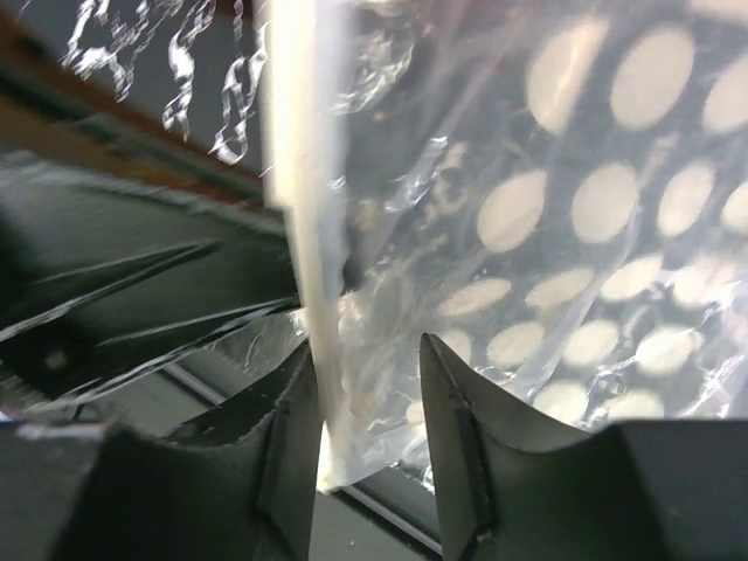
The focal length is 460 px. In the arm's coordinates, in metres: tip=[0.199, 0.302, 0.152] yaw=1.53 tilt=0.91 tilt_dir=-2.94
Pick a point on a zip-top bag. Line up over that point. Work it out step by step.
Zip-top bag: pixel (561, 210)
Where the gripper would land: (442, 318)
Offset right in the picture ≈ 0.069 m
Offset up in the picture ≈ 0.062 m
Picture right, in the arm's axes = (cos(yaw), sin(yaw)) = (cos(1.53), sin(1.53)) = (0.041, 0.999)
Picture up, in the arm's axes = (-sin(yaw), cos(yaw)) = (-0.999, 0.041)
Move = offset right · picture right + offset up · picture up = 0.069 · (0.041, 0.999) + 0.062 · (-0.999, 0.041) = (-0.059, 0.071) m
Goal = tip + move = (0.199, 0.302) + (-0.059, 0.071) = (0.140, 0.373) m
Distance to move = √((-0.059)² + 0.071²) = 0.092 m
Lined up to begin with (within 0.02 m)? 0.092 ≥ 0.02, so no
